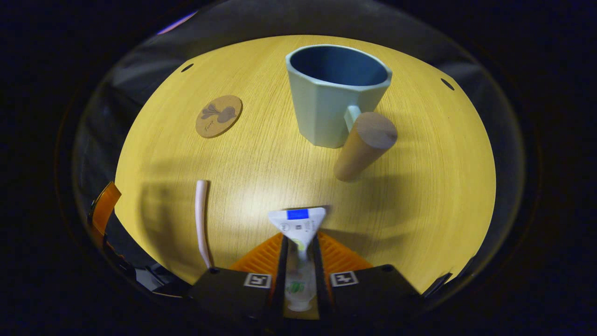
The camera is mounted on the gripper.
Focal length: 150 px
[request] distance the spot at pixel (416,212) and the spot at pixel (246,146)
I need it in m.
[reply] Approx. 0.236 meters
[request] distance the spot at pixel (295,165) and the spot at pixel (306,232)
I need it in m.
[reply] Approx. 0.082 meters
[request] distance the spot at pixel (366,74) and the spot at pixel (191,184)
I need it in m.
[reply] Approx. 0.251 meters
[request] Is the spot at pixel (295,165) further away from the camera than the spot at pixel (366,74)? (Y/N)
[reply] Y
[request] Need the farther of the spot at pixel (191,184) and the spot at pixel (389,77) from the camera.
[reply] The spot at pixel (191,184)
[request] Camera-to-spot at pixel (306,232) range? I need it in m.
[reply] Approx. 0.122 meters
